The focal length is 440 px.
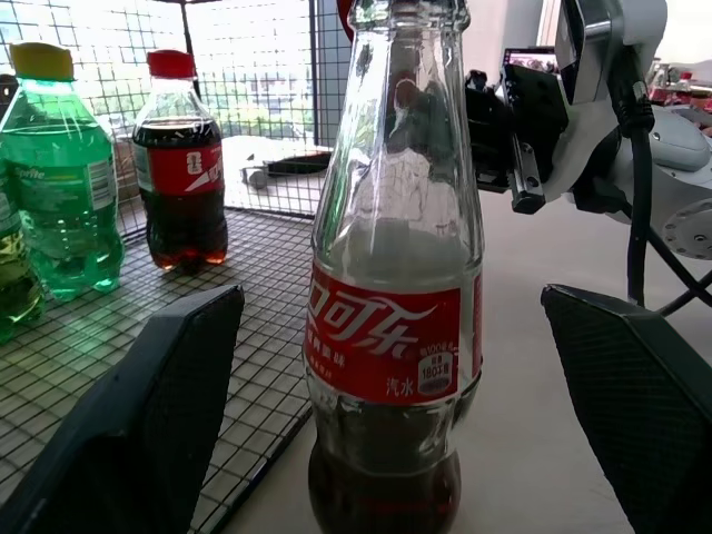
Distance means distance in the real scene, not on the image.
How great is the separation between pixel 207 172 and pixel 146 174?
0.04m

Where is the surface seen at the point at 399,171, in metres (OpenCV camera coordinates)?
(0.011, -0.024, 0.111)

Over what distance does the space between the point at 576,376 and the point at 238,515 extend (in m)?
0.14

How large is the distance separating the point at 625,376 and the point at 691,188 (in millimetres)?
219

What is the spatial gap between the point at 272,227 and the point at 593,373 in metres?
0.37

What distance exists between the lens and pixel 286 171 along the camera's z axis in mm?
626

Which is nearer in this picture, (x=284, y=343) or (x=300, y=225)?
(x=284, y=343)

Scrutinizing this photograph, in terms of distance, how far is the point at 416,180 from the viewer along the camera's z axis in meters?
0.11

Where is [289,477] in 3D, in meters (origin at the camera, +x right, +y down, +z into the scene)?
(-0.027, 0.086, 0.178)

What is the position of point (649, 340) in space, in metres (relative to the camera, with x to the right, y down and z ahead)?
(0.046, 0.012, 0.068)

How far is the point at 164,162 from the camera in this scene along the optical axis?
30.3 cm

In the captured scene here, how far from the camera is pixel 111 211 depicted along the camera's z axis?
301 mm

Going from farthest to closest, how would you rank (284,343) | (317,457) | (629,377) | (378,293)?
(284,343) → (317,457) → (378,293) → (629,377)

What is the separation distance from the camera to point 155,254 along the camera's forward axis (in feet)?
1.14

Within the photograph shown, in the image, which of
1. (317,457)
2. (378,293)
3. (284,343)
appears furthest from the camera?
(284,343)

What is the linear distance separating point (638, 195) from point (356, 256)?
0.491ft

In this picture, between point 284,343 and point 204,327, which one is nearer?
point 204,327

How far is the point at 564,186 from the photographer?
22.5 cm

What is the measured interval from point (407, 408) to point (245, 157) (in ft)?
1.89

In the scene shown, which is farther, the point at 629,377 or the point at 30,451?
the point at 30,451

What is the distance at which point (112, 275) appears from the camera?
320mm

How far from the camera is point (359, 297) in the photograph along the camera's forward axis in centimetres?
11.2

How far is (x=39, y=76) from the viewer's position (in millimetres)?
248
